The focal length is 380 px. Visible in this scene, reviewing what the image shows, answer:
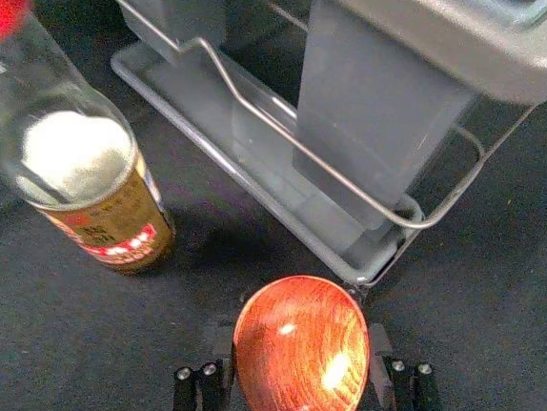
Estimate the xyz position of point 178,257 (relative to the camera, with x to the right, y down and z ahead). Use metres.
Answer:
(-0.055, 0.031, 0.219)

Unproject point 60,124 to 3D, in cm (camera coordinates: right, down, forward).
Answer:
(-6.8, -2.6, 11.8)

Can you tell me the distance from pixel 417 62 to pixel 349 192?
0.256 ft

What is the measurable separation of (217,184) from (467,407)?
18.6 cm

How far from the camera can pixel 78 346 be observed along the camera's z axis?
0.196 metres

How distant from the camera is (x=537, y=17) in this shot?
0.082m

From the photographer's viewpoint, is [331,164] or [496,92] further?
[331,164]

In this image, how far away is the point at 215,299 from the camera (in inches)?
8.25

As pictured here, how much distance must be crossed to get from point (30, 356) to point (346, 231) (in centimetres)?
18.3

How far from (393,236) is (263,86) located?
5.49 inches

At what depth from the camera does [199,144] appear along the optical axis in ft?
0.775

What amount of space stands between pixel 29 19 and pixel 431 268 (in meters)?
0.220

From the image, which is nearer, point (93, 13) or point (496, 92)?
point (496, 92)

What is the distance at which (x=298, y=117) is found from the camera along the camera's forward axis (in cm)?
17.0

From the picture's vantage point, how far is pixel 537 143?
0.891ft

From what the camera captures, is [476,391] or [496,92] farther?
[476,391]

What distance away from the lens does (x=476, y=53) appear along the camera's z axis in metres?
0.084

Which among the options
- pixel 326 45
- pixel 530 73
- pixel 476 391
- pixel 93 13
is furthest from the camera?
pixel 93 13

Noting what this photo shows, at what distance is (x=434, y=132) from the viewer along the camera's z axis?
0.394ft

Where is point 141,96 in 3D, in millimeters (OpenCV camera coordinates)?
(-97, -80, 274)

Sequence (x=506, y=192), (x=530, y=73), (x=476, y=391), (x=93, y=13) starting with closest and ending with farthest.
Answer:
(x=530, y=73)
(x=476, y=391)
(x=506, y=192)
(x=93, y=13)

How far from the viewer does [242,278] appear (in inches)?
8.48

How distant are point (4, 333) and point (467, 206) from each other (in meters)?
0.281
